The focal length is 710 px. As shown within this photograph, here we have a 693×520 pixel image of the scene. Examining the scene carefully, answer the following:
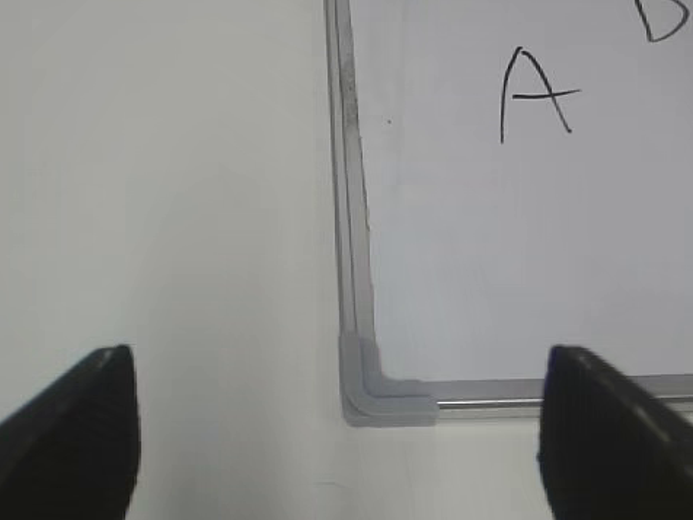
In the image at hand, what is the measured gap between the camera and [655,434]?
0.300 feet

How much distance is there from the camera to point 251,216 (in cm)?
45.3

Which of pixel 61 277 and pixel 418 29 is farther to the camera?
pixel 418 29

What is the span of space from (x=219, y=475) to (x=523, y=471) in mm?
151

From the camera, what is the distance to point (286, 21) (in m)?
0.555

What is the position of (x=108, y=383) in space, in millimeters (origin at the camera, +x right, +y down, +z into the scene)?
(-35, 18, 105)

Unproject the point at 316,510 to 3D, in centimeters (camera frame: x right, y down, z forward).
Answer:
(-1.5, 12.1, 35.9)

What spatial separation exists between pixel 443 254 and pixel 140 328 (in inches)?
7.21

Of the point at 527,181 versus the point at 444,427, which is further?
the point at 527,181

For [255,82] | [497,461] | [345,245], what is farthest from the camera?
[255,82]

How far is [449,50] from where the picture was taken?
0.529 m

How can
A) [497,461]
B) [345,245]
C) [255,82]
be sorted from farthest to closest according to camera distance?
[255,82] → [345,245] → [497,461]

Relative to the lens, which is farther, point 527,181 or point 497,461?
point 527,181

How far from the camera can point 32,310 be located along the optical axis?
16.45 inches

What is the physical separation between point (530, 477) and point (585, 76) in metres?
0.288

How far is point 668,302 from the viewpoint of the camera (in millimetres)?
415

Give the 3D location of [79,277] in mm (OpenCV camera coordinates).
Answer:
(-162, 11, 430)

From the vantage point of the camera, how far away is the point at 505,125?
19.20 inches

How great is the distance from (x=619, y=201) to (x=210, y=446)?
0.284 metres

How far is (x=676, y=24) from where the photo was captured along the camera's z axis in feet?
1.769

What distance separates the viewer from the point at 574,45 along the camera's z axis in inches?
20.81

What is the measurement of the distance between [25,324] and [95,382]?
34.7 cm

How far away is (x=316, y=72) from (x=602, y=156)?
0.207 metres
